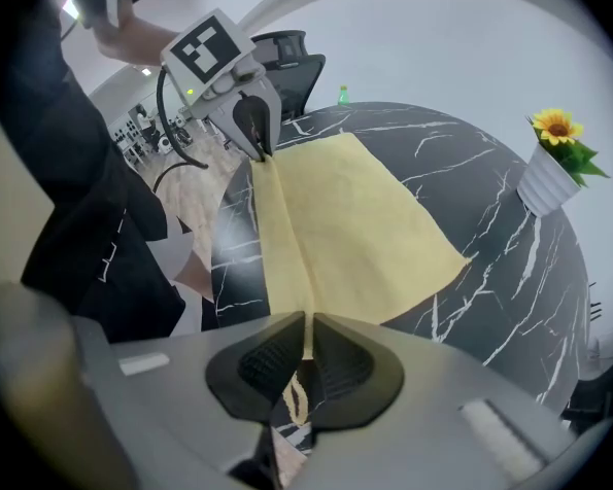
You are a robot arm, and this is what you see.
In the real scene, the surface at (367,339) and the surface at (426,244) are separated by 11.2 cm, point to point.
The depth of the surface at (334,270) is 12.9 cm.
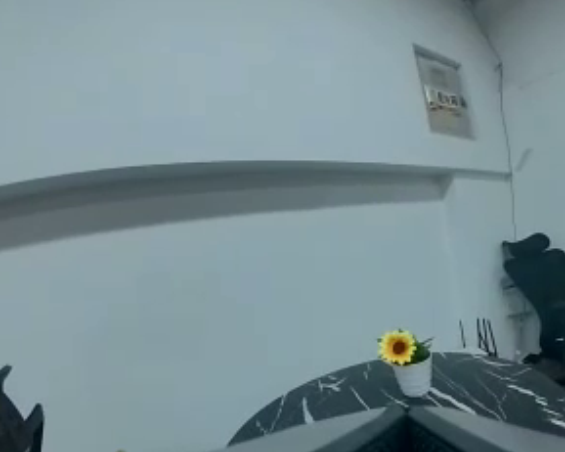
In the real scene, the surface at (278,67) and the surface at (176,302) are separated by 92.6 cm, point to point.
The depth of the surface at (542,192) is 143.7 cm.
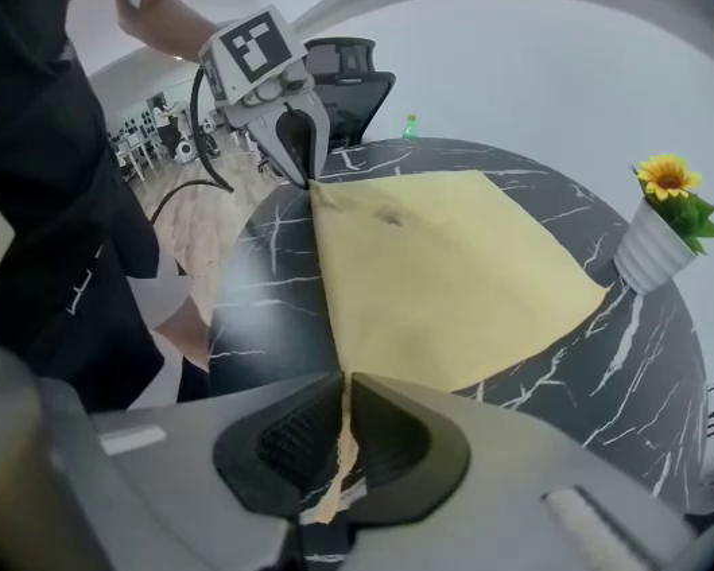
In the real scene, the surface at (348,100) and the surface at (364,317) are separated by 95.0 cm, point to point.
The depth of the surface at (487,366) is 11.9 cm.
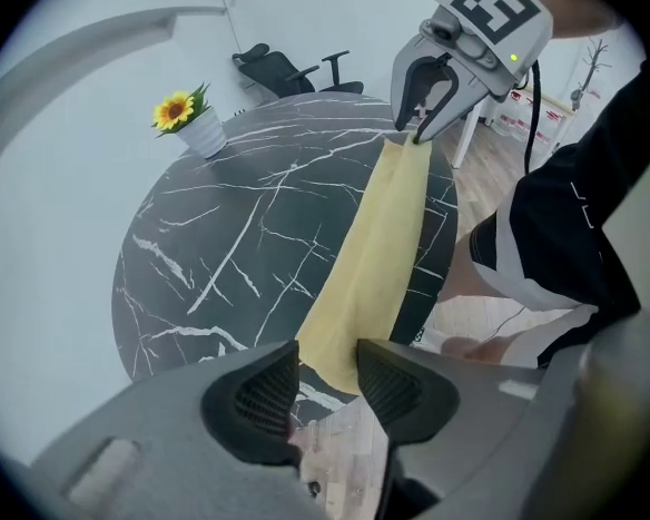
In the real scene, the surface at (388,221) and the surface at (177,253) are separated by 29.7 cm, point to point.
The depth of the surface at (281,355) is 7.0 cm.
